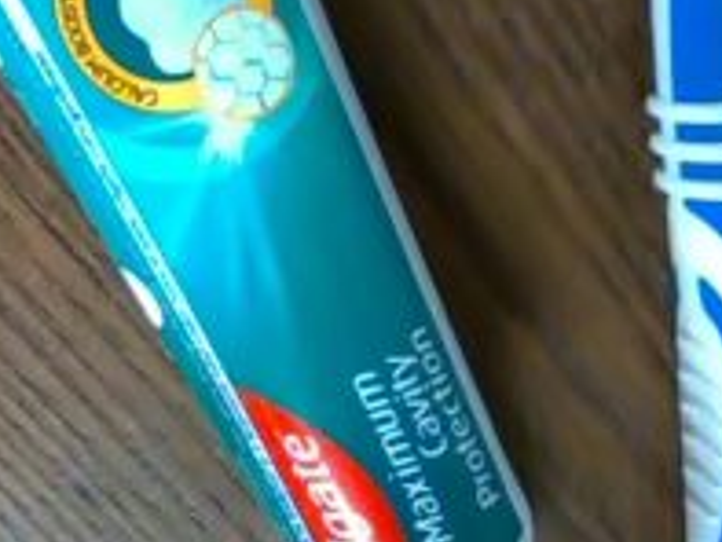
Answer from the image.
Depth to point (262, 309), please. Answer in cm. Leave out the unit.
9.0

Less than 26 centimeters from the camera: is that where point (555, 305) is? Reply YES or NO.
YES

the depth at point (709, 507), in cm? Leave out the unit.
12.5

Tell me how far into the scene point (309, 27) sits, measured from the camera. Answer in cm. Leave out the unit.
8.8

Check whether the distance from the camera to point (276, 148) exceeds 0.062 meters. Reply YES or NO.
YES

